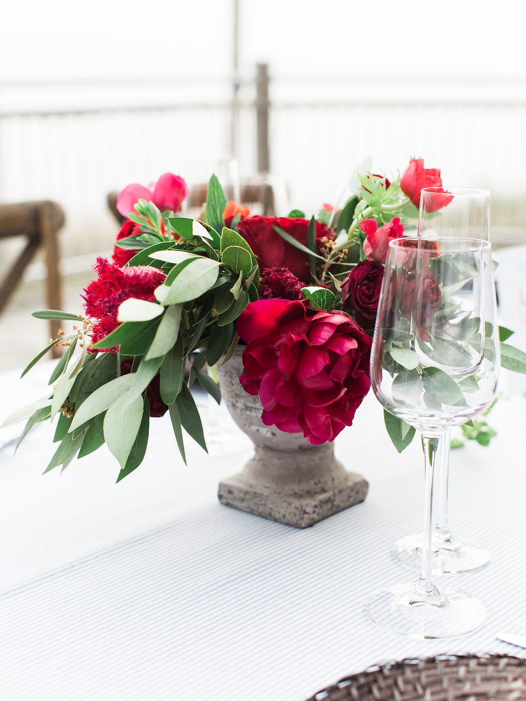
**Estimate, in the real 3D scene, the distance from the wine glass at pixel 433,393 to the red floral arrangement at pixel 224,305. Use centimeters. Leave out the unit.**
15.0

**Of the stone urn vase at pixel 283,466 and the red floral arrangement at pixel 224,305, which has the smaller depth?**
red floral arrangement

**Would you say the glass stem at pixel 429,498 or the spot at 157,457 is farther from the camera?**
spot at 157,457

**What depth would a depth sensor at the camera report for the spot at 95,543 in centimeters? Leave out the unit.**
74.9

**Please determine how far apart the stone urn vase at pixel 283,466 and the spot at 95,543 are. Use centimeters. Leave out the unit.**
14.6

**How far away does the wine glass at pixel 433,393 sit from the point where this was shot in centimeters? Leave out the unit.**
61.0

